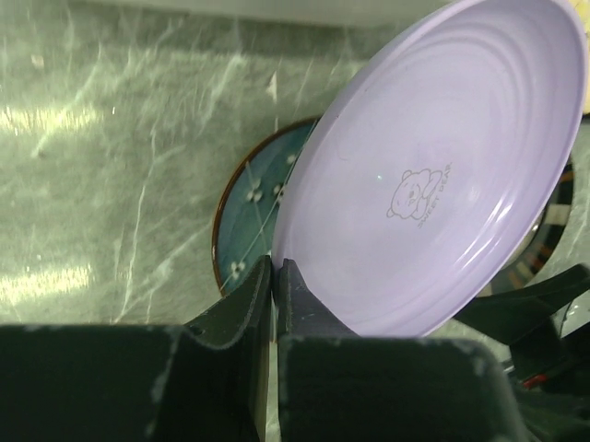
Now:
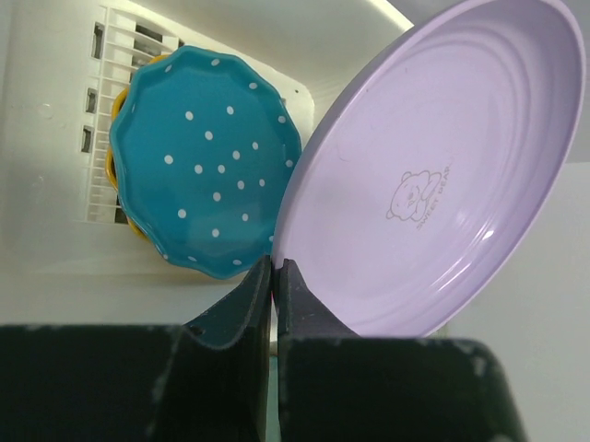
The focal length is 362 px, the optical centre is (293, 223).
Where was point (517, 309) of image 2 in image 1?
out of view
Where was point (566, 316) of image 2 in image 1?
out of view
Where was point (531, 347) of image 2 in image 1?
out of view
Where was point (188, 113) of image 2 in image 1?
out of view
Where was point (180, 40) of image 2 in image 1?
out of view
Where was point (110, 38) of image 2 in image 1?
out of view
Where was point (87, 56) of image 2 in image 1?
out of view
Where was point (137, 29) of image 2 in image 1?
out of view
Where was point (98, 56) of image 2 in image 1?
out of view
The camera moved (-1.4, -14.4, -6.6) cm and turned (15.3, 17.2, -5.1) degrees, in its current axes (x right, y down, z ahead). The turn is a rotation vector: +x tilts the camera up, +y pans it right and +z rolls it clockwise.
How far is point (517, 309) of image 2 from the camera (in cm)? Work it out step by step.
Same point in image 1: out of view, so can't triangulate
Depth by eye ≈ 73.8 cm
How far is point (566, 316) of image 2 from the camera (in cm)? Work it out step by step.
Same point in image 1: out of view, so can't triangulate
Depth by eye ≈ 67.8 cm
